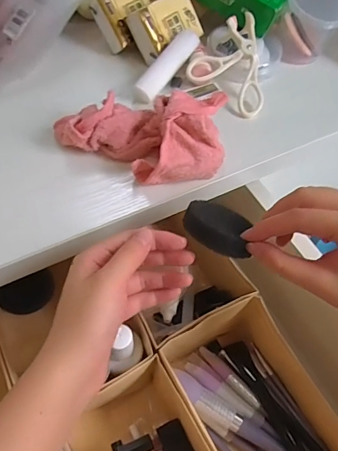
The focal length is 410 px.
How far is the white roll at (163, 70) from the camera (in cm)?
41.1
